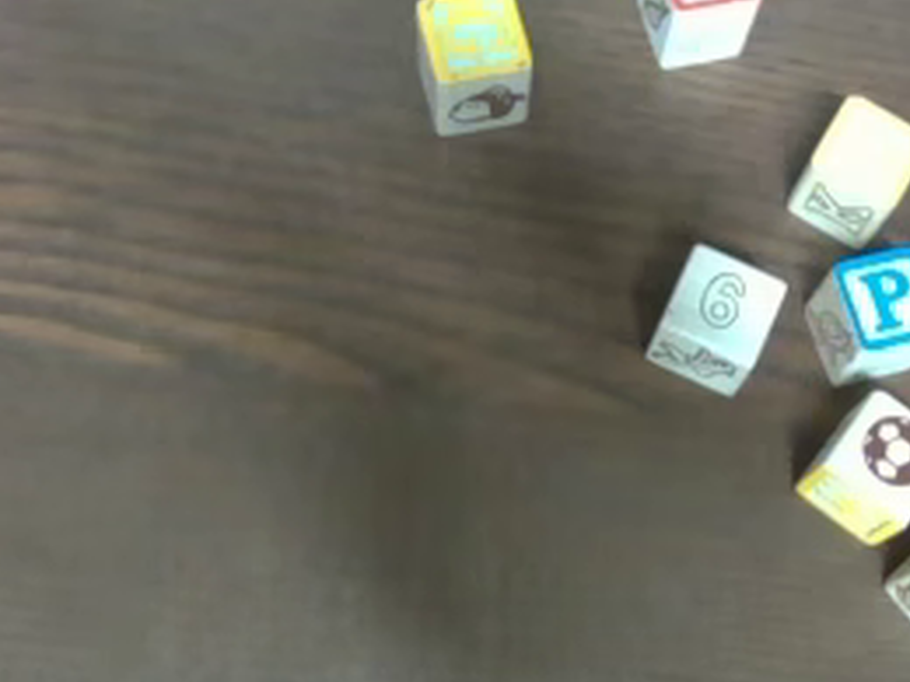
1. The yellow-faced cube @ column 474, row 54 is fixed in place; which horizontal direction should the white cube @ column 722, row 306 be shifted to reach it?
left
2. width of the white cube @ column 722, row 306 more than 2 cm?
yes
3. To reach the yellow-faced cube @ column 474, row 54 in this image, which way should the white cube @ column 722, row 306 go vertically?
up
